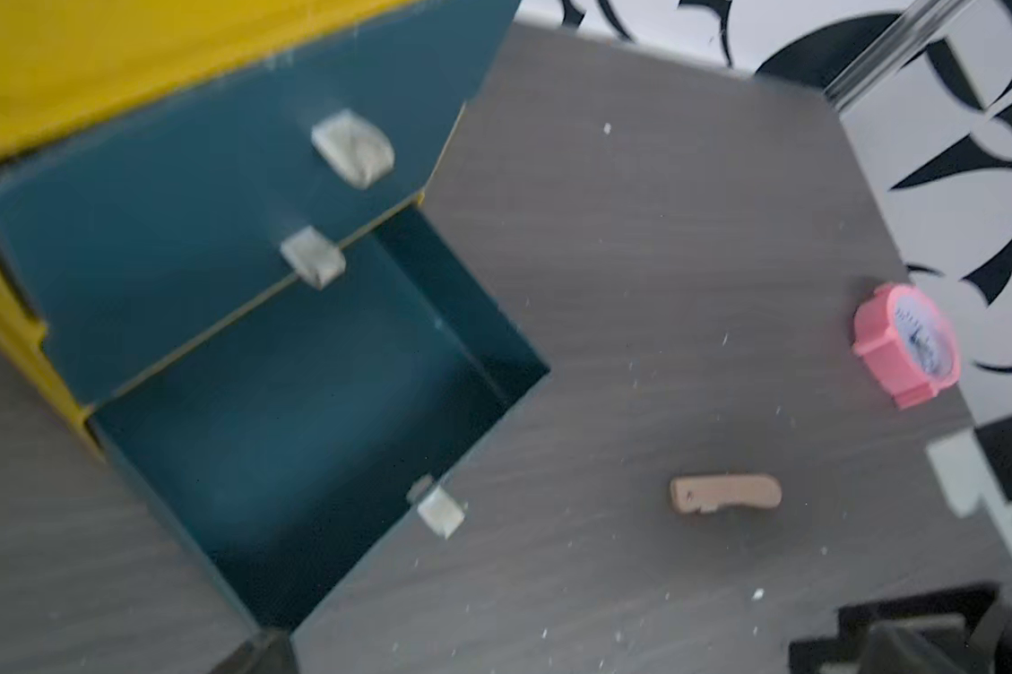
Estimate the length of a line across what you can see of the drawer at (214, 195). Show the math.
True span ≈ 18.0 cm
Edge pixels: (22, 298), (497, 44)
Span in pixels = √((497 - 22)² + (298 - 44)²) = 539 px
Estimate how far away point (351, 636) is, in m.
0.31
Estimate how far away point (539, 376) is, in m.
0.36
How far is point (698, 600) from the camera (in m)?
0.41
